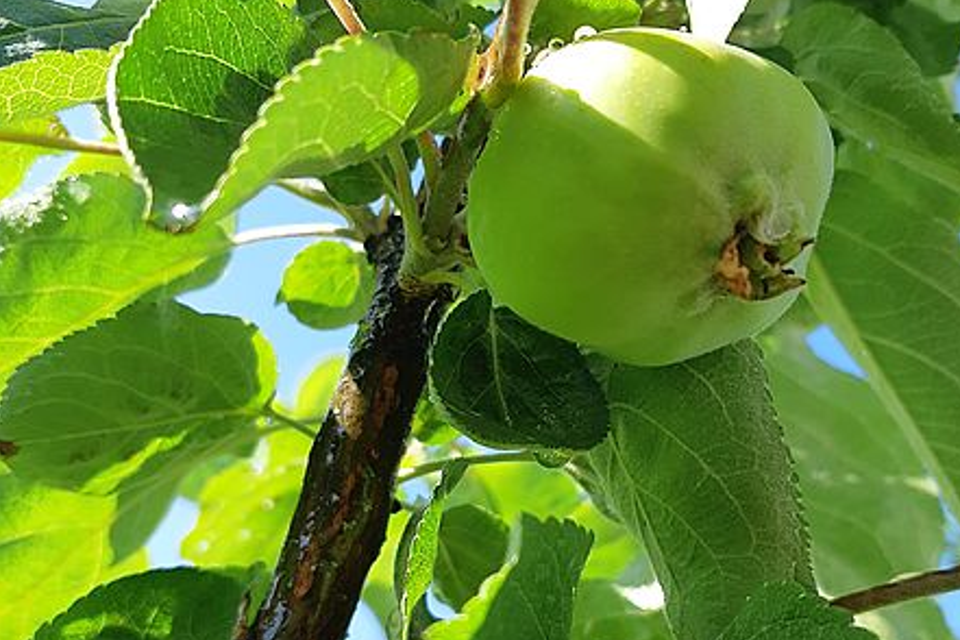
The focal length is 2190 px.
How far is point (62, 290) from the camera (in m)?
0.39
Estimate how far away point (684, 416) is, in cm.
34.1
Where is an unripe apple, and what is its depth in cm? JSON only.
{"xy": [651, 194], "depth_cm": 29.4}
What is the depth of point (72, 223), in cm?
38.7
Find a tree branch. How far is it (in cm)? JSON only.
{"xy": [911, 588], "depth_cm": 34.2}
